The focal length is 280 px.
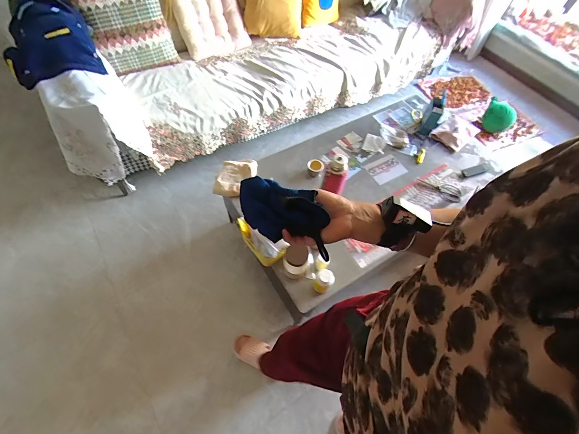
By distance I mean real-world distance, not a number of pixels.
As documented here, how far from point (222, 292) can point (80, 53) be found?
1303 mm

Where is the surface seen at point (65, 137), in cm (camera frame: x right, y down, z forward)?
(-98.3, -34.9, 124.0)

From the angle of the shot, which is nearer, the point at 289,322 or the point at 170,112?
the point at 289,322

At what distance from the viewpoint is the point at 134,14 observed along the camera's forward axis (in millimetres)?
1544

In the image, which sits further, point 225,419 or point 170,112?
point 170,112

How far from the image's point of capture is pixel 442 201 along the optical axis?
129.0cm

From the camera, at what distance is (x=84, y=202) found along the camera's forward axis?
170.3 centimetres

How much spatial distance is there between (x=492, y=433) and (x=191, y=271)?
148.4cm

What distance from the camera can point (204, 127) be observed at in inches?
62.06

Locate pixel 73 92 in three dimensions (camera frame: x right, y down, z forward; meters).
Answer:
(-0.912, -0.525, 1.196)

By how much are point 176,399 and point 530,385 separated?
1.398 metres

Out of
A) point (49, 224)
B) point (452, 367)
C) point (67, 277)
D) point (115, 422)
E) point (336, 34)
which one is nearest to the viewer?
point (452, 367)

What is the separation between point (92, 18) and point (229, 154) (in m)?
0.965

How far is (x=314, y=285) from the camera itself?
3.358 feet

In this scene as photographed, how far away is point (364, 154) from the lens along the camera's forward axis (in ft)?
4.663

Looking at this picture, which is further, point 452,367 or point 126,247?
point 126,247

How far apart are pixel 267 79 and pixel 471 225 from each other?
1715 millimetres

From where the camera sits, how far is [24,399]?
1.173 meters

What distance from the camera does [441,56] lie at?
205.6 cm

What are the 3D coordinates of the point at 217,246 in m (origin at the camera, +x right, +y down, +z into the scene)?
(-0.399, 0.165, 1.573)

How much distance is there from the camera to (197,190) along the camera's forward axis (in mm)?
1807

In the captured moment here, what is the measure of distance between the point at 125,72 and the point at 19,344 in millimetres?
1480

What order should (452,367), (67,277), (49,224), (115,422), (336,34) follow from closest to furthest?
(452,367) < (115,422) < (67,277) < (49,224) < (336,34)
